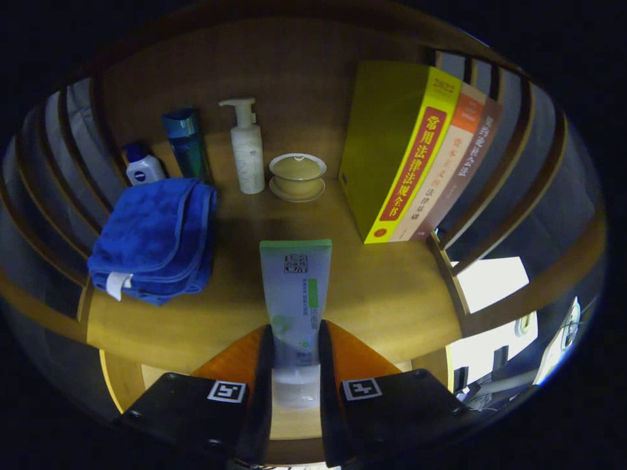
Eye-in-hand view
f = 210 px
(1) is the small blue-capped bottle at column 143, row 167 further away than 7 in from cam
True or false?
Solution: true
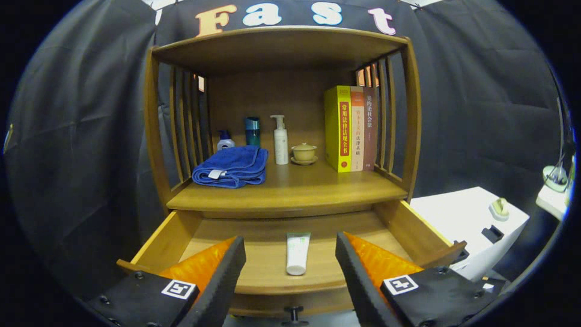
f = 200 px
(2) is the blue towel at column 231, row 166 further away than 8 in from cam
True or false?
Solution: true
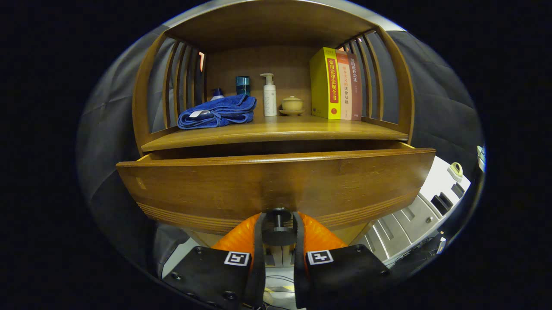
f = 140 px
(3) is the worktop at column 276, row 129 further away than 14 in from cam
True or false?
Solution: false
